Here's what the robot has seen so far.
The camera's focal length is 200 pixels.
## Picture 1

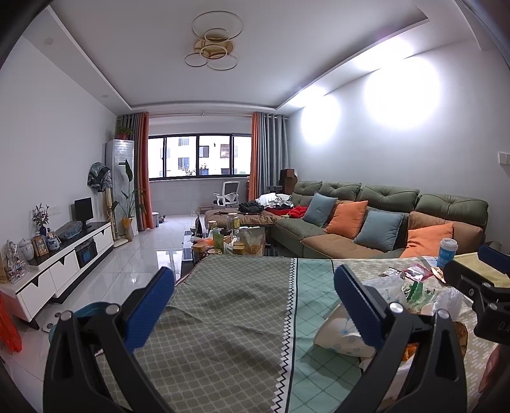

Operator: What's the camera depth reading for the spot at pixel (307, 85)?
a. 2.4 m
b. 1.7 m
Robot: a. 2.4 m
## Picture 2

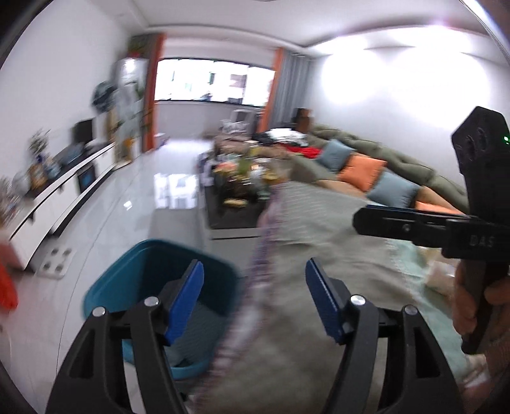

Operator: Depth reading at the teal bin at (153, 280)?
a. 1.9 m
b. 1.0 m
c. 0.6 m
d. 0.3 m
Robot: d. 0.3 m
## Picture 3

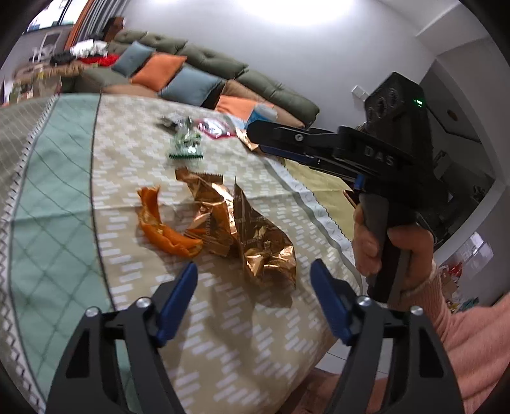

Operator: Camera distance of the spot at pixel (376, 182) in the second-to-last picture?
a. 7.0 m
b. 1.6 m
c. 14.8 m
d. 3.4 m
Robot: b. 1.6 m
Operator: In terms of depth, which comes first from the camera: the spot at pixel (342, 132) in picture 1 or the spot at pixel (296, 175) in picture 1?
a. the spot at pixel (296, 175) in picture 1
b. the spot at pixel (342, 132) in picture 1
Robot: b. the spot at pixel (342, 132) in picture 1
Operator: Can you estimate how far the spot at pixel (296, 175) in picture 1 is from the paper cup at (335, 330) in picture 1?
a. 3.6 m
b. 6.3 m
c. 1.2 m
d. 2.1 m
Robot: a. 3.6 m
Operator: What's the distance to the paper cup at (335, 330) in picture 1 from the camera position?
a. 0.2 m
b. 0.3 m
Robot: a. 0.2 m
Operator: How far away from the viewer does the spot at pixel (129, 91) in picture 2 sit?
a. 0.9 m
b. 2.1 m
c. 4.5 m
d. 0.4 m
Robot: b. 2.1 m
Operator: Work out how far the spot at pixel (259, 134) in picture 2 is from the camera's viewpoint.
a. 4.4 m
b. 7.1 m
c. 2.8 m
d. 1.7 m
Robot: c. 2.8 m
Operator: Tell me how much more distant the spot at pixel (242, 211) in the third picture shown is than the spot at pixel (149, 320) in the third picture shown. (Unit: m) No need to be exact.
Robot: 0.1 m
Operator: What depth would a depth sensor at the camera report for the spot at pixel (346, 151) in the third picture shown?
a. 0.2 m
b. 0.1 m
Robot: b. 0.1 m
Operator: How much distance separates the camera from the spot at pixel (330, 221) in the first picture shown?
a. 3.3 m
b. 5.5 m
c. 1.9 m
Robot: c. 1.9 m
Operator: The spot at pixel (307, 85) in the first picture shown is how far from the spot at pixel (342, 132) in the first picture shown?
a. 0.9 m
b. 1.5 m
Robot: a. 0.9 m
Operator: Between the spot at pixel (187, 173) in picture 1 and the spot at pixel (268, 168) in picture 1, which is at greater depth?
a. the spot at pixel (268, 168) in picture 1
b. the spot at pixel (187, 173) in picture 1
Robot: b. the spot at pixel (187, 173) in picture 1
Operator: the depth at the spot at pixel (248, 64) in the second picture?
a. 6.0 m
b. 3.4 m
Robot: b. 3.4 m
